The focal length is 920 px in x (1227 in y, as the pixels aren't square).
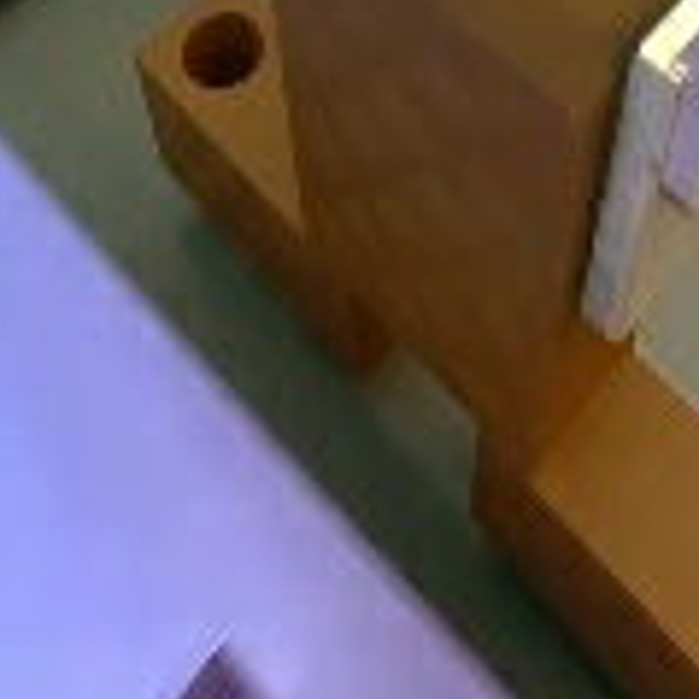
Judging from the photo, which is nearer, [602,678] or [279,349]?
[602,678]

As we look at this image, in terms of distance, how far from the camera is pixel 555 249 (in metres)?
0.13

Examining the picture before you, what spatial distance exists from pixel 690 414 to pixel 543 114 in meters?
0.09

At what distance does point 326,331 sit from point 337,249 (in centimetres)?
3.0

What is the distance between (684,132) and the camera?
0.364 feet

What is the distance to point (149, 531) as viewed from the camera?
149mm

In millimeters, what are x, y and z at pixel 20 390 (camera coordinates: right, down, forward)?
(-56, 5, 160)

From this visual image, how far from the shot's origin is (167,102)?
230 millimetres

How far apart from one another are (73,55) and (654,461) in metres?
0.19

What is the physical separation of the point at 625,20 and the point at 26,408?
107mm

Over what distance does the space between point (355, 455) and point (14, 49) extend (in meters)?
0.14

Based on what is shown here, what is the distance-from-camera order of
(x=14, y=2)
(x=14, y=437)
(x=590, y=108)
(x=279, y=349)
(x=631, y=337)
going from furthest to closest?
1. (x=14, y=2)
2. (x=279, y=349)
3. (x=631, y=337)
4. (x=14, y=437)
5. (x=590, y=108)

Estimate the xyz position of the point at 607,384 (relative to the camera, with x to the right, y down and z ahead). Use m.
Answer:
(0.053, 0.005, 0.186)

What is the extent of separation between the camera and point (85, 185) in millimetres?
250

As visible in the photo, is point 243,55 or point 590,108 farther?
point 243,55

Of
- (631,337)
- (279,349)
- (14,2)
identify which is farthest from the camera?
(14,2)

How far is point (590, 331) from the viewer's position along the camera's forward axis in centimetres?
15.8

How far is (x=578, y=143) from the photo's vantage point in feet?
0.38

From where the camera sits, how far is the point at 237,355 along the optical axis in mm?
225

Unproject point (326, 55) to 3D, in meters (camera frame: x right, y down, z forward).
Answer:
(-0.004, -0.037, 0.154)

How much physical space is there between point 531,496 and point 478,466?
0.047 feet

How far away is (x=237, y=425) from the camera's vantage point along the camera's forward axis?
0.16 metres

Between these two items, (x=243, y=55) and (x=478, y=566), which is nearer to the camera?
(x=478, y=566)
